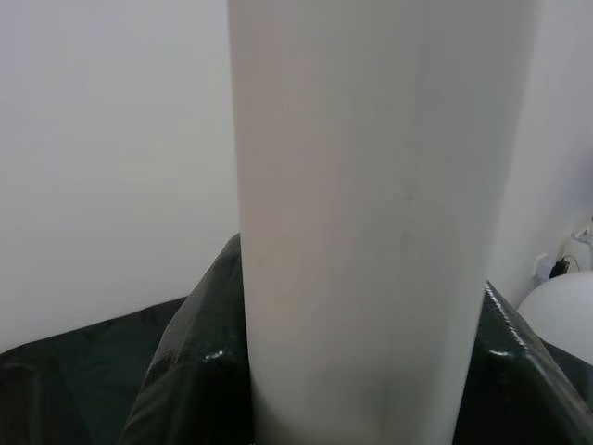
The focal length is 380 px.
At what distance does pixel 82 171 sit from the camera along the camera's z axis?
17.61 inches

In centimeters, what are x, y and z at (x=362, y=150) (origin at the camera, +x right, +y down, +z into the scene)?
(0.9, -1.0, 5.6)

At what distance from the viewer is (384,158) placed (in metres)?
0.06

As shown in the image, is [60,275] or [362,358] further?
[60,275]

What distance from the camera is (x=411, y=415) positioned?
59 mm

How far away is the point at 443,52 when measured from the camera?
50mm

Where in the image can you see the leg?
[362,222]

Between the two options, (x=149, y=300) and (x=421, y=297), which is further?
(x=149, y=300)

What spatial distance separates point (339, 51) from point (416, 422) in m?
0.06

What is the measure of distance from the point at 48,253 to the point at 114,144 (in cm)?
15.4

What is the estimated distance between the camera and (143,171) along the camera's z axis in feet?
1.60

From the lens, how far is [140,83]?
0.45 m

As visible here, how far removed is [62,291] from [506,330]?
1.764 ft

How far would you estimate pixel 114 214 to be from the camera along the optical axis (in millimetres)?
483

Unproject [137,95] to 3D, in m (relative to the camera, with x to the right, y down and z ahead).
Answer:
(-0.197, -0.150, 0.454)

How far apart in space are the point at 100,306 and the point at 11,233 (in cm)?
14.4

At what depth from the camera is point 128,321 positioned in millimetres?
514
